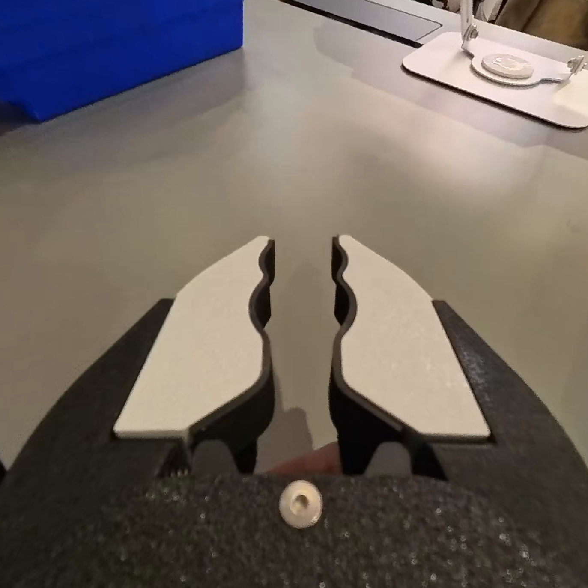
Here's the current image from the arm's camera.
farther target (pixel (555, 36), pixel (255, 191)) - pixel (555, 36)
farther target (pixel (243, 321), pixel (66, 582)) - pixel (243, 321)
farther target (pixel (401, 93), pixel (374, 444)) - pixel (401, 93)
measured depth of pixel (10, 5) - 25 centimetres
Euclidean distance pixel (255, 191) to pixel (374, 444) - 24 centimetres
